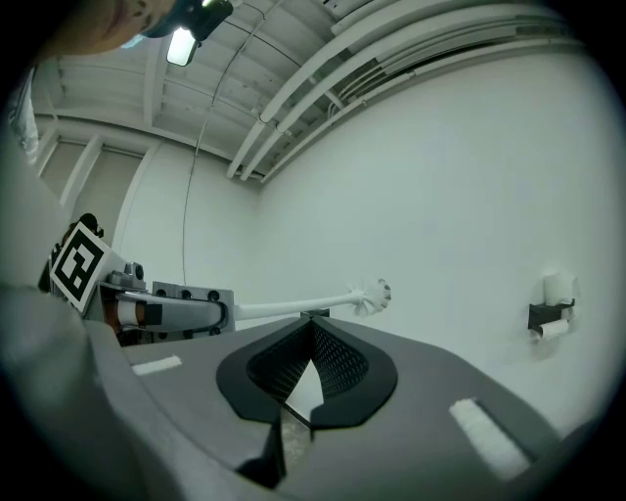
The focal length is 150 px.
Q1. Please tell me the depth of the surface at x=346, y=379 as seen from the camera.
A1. 6.4 cm

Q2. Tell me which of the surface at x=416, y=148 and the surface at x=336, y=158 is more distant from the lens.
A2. The surface at x=336, y=158

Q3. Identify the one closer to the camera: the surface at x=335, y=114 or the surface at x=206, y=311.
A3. The surface at x=206, y=311

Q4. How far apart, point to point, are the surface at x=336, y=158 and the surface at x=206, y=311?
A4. 117.0 cm

